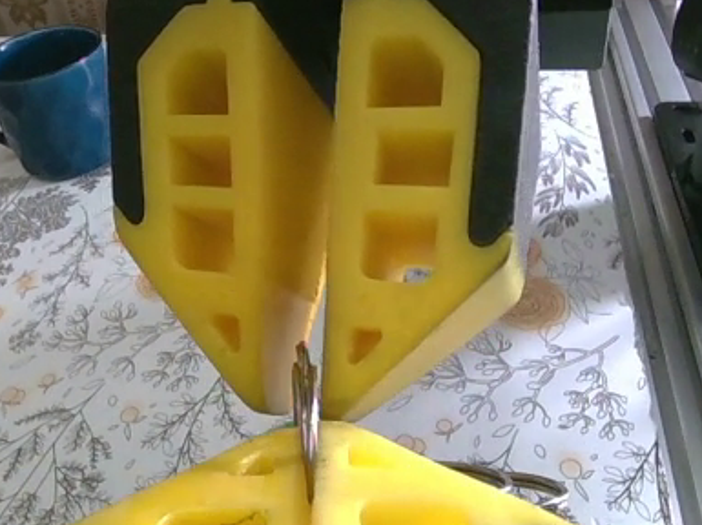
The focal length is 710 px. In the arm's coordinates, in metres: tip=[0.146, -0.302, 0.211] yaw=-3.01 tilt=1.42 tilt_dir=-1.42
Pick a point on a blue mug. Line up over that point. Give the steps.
Blue mug: pixel (48, 102)
Going straight down, the gripper lands: below the image
Offset right in the image ≈ -0.190 m
Offset up in the image ≈ 0.370 m
Image right, in the arm's axes = (cos(yaw), sin(yaw)) = (cos(-3.01), sin(-3.01)) = (-0.991, -0.131)
Image up, in the arm's axes = (-sin(yaw), cos(yaw)) = (0.131, -0.991)
Move = offset right × image right + offset up × image up = -0.190 × (-0.991, -0.131) + 0.370 × (0.131, -0.991) = (0.237, -0.342) m
Goal = tip + move = (0.146, -0.302) + (0.237, -0.342) = (0.383, -0.644) m
Length of the move = √(0.237² + (-0.342)²) = 0.416 m
Lined up already (within 0.02 m)? 0.416 ≥ 0.02, so no
